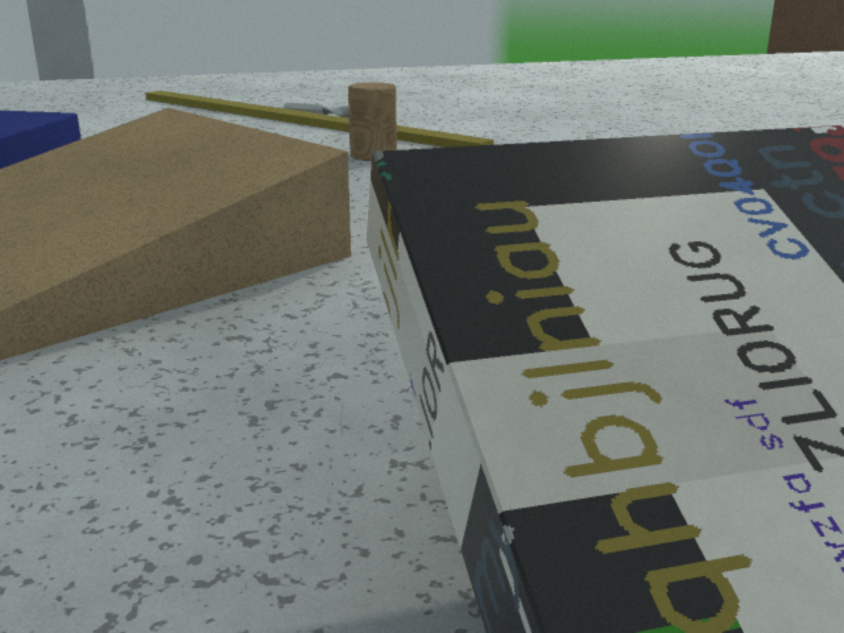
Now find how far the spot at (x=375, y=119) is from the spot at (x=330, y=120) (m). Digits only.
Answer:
0.09
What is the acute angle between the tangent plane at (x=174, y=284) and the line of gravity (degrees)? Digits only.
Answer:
0
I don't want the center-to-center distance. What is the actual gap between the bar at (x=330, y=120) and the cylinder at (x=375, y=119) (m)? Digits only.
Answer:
0.03
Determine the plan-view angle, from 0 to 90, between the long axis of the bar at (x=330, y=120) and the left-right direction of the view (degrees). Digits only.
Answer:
37
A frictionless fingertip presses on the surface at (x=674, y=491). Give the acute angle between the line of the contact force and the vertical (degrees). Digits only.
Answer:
22
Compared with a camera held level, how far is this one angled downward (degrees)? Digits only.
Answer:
23
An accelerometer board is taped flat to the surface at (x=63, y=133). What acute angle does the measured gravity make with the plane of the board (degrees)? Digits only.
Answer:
0
